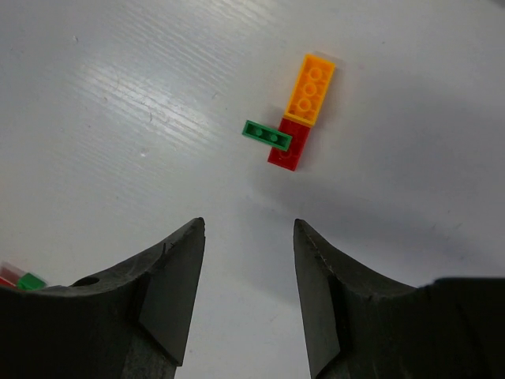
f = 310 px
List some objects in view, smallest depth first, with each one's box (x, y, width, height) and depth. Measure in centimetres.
- orange toy brick: [284, 54, 52, 74], 15.3 cm
- green toy brick: [242, 120, 50, 32], 15.9 cm
- red toy brick: [267, 118, 43, 53], 16.5 cm
- green toy brick: [17, 273, 30, 18], 24.1 cm

